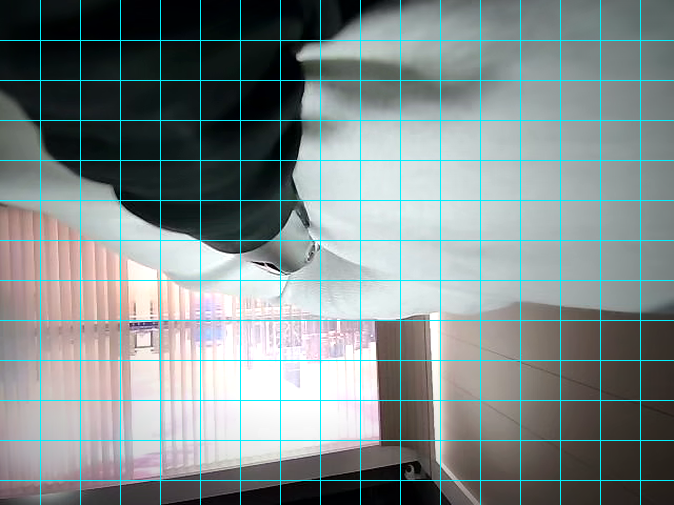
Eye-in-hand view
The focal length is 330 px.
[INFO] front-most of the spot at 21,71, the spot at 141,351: spot at 21,71
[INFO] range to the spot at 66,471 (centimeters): 152
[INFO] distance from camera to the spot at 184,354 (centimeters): 161
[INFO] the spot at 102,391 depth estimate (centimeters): 156
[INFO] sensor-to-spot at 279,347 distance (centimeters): 165
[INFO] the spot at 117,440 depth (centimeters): 156
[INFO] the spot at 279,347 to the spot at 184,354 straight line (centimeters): 45
